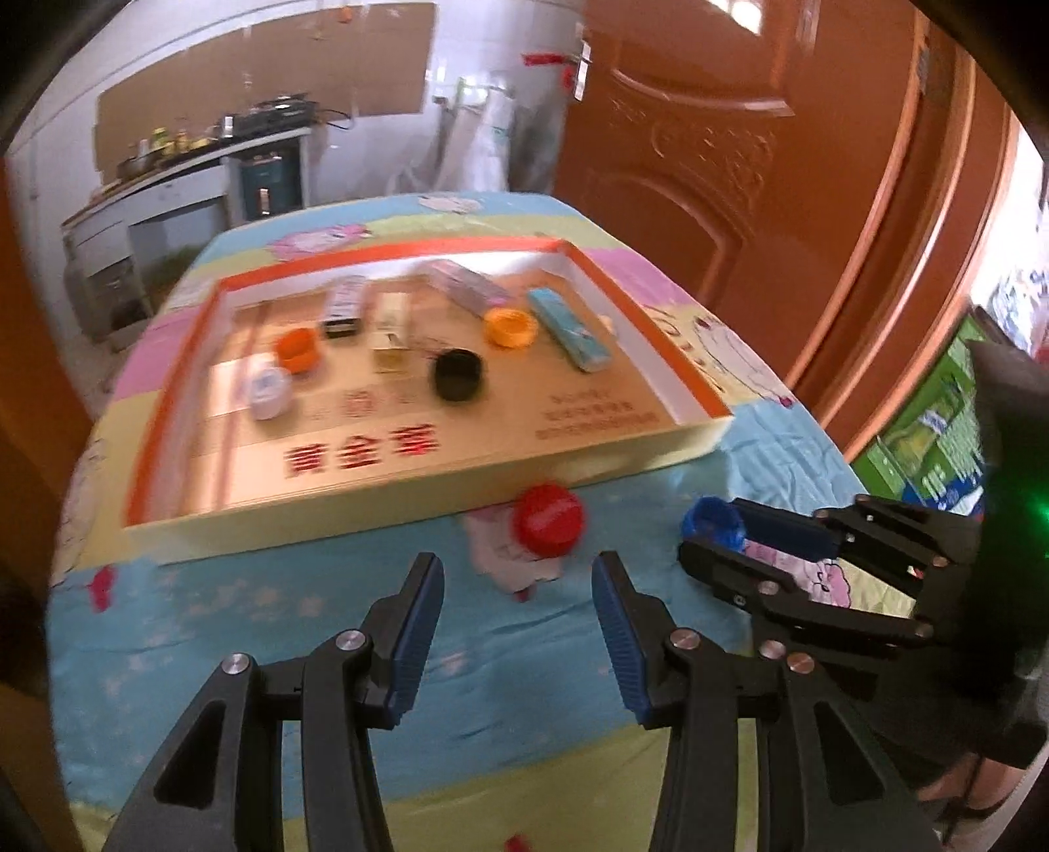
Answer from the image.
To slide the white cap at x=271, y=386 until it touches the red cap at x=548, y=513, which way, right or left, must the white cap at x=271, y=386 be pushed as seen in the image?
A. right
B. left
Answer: A
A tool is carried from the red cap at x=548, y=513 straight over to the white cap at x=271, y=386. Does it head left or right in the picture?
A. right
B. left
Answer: B
